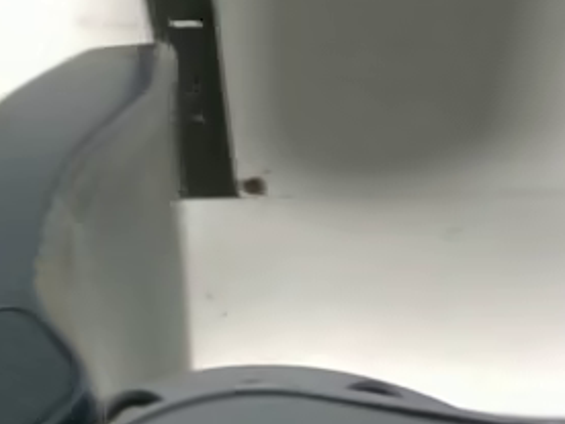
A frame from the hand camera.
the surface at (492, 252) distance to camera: 29.0 centimetres
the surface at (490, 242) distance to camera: 28.6 centimetres
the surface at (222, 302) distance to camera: 30.8 centimetres
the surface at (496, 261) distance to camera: 29.2 centimetres
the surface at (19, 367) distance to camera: 6.8 centimetres
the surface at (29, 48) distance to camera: 22.7 centimetres
